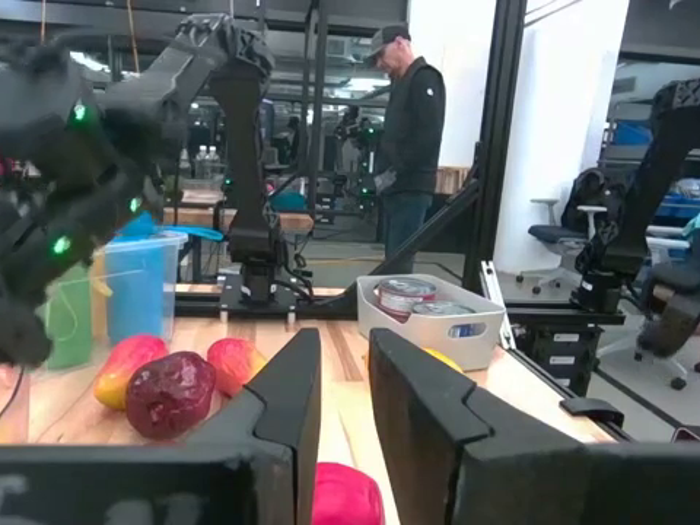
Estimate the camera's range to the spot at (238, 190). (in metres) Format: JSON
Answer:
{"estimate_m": 0.679}
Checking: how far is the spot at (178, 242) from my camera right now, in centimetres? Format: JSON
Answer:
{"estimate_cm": 61.6}
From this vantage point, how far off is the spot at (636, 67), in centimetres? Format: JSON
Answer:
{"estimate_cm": 443.3}
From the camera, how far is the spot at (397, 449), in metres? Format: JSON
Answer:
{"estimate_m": 0.086}
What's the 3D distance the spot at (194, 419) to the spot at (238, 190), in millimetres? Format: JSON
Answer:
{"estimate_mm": 363}
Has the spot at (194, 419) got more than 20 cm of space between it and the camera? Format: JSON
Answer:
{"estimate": true}
